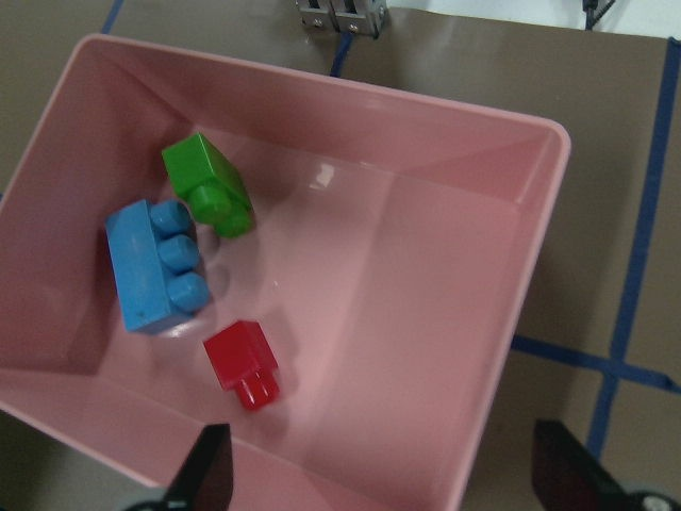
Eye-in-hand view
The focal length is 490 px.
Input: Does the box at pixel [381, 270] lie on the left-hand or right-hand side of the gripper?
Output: right
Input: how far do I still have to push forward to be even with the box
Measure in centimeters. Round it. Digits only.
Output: 20
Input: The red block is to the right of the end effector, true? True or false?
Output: false
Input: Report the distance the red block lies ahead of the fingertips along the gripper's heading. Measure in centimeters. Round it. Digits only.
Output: 16
